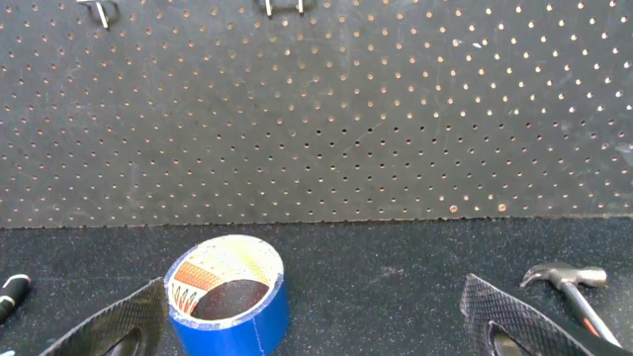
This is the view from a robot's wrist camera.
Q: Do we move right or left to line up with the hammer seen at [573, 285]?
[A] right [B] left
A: A
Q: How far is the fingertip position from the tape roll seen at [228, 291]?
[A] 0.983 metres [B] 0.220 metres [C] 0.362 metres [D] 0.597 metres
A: B
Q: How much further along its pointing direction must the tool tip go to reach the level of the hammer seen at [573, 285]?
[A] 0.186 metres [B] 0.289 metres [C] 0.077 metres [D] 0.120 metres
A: D
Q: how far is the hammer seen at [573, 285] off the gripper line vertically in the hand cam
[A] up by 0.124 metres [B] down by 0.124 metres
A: B
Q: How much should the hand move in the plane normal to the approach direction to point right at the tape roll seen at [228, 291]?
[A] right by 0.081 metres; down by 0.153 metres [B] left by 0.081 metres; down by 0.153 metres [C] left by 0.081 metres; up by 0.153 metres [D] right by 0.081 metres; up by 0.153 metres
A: B
